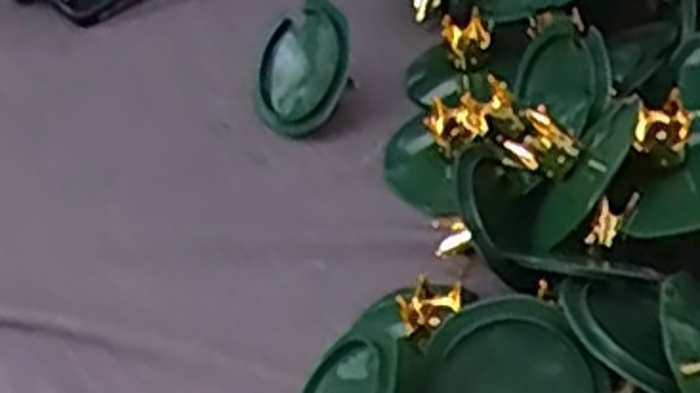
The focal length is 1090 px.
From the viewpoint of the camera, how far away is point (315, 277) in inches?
20.78

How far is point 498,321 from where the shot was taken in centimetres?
42.0

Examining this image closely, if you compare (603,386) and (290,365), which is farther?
(290,365)

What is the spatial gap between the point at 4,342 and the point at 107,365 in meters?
0.054

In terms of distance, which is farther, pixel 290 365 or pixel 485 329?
pixel 290 365

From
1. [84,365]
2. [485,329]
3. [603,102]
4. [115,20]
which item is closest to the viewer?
[485,329]

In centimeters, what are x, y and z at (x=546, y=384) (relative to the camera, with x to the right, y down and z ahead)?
(7.7, 7.4, 42.9)

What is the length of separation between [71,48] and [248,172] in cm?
19.2

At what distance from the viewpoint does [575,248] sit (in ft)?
1.541

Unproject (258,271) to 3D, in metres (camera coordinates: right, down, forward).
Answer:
(-0.044, 0.037, 0.529)

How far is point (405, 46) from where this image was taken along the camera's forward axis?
2.180 feet

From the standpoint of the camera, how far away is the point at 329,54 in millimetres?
591

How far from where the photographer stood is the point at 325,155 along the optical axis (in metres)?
0.586

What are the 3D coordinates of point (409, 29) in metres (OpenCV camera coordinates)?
(0.036, -0.102, 0.672)

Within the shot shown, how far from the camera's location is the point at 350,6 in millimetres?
694

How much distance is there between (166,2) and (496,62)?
0.246 meters

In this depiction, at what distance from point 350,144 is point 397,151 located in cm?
2.7

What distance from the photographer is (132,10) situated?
723 mm

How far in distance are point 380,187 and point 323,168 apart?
1.27 inches

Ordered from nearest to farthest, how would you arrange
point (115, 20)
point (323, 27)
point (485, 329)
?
1. point (485, 329)
2. point (323, 27)
3. point (115, 20)

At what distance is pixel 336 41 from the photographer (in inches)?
23.05

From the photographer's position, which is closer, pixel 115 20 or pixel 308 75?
pixel 308 75

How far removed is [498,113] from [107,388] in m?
0.222
